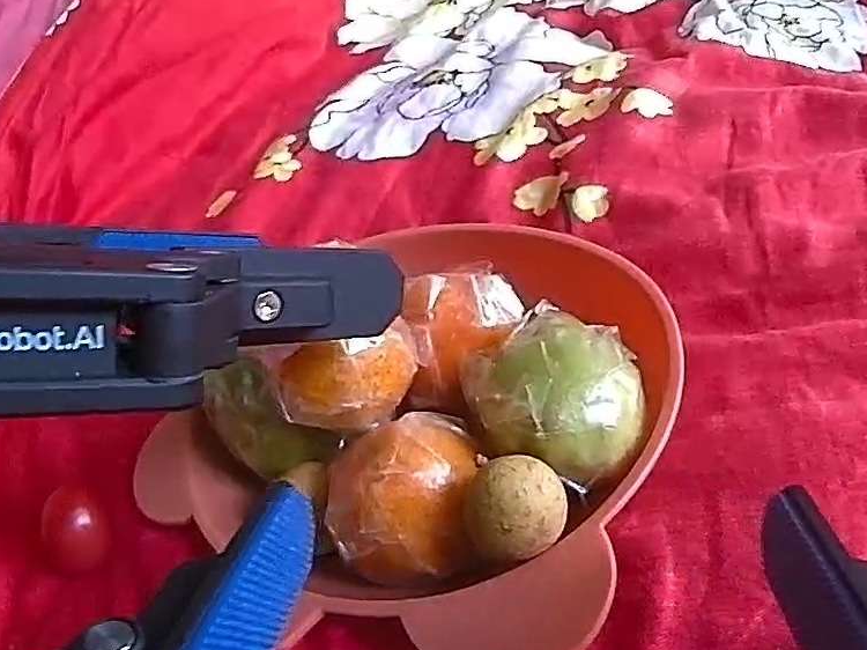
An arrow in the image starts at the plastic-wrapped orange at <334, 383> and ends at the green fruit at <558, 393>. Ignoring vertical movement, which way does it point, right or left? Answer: Right.
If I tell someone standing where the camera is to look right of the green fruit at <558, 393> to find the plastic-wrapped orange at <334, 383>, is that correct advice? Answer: No.
